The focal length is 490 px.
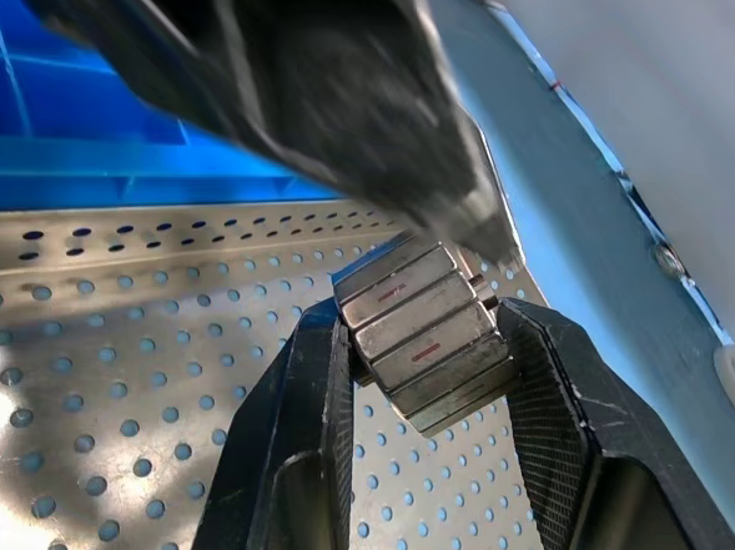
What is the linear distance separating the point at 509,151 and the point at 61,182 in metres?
0.402

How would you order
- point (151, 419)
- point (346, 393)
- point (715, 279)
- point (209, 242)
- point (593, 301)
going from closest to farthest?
point (346, 393) → point (151, 419) → point (209, 242) → point (593, 301) → point (715, 279)

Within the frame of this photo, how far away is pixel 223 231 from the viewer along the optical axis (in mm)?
220

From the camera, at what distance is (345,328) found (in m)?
0.087

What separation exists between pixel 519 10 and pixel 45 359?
2.155 ft

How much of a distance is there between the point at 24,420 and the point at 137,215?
0.077m

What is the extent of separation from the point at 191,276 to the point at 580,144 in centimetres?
53.8

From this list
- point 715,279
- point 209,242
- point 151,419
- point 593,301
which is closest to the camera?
point 151,419

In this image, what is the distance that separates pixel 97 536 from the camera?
0.156m

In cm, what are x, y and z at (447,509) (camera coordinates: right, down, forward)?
(3.9, 11.3, 23.7)

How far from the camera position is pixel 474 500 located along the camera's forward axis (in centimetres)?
24.8

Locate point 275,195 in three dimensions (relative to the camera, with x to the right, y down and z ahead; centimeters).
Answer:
(-4.1, -3.5, 21.8)

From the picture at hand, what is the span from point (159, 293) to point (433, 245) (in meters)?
0.155

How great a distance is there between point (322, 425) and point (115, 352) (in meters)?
0.153

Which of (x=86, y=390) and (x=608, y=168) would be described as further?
(x=608, y=168)

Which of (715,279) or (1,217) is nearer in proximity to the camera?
(1,217)

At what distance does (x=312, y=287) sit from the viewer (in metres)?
0.256

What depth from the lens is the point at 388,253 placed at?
0.094m

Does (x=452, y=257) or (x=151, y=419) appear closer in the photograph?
(x=452, y=257)

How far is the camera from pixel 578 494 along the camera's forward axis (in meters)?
0.062

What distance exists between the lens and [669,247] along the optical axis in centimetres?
56.0

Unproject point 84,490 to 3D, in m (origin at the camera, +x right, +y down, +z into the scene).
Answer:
(-0.092, 0.070, 0.160)

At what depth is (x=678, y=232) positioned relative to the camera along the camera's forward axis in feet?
1.778
